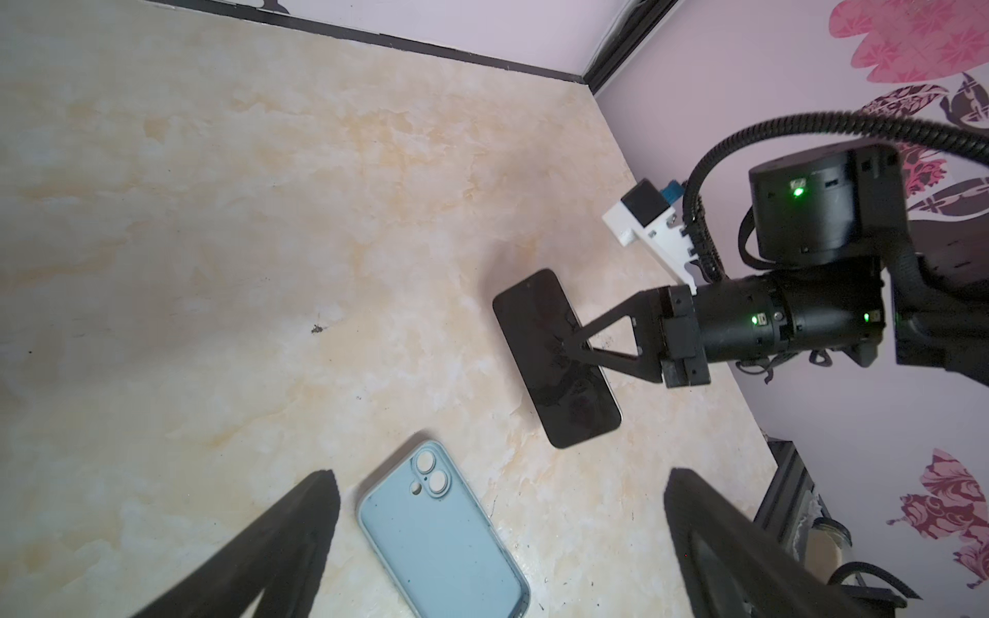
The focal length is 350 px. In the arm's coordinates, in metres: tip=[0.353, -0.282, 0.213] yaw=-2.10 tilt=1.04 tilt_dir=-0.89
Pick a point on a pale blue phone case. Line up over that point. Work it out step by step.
Pale blue phone case: at (444, 556)
Going straight down, the gripper lands at: (355, 488)
Gap right in the picture: about 0.073 m
Gap up in the picture: about -0.044 m
Picture right, in the arm's axes = (cos(yaw), sin(yaw)) = (cos(-2.10), sin(-2.10)) = (-0.505, -0.863)
Picture up, in the arm's axes = (-sin(yaw), cos(yaw)) = (0.863, -0.505)
Move = gap right * picture right + gap up * picture up = 0.073 * (-0.505, -0.863) + (-0.044) * (0.863, -0.505) = (-0.075, -0.041) m
Goal = tip + move = (0.353, -0.282) + (-0.075, -0.041) = (0.278, -0.323) m
Length of the move = sqrt((-0.075)^2 + (-0.041)^2) = 0.085 m
Lined up already (within 0.02 m)? 0.085 >= 0.02, so no
